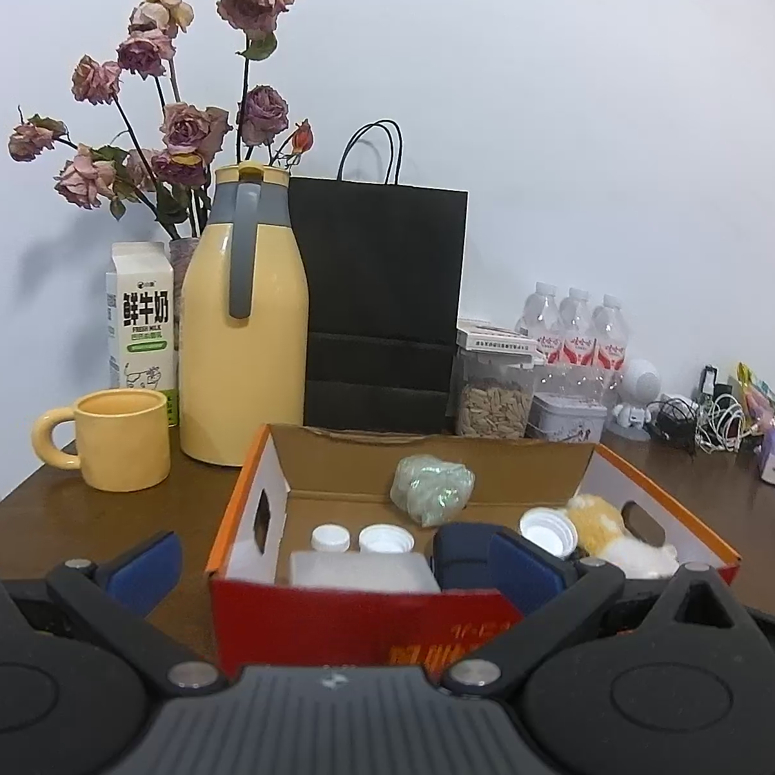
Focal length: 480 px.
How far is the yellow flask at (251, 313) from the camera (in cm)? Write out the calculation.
True span ≈ 13.3 cm
Edges: (180, 310), (308, 317)
Apparent span = √((308 - 180)² + (317 - 310)²) = 128 px
Distance = focal length × true span / apparent span = 480 × 13.3 / 128 = 49.9 cm
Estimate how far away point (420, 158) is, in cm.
63.8
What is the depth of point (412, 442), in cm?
42.8
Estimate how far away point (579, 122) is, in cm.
60.9
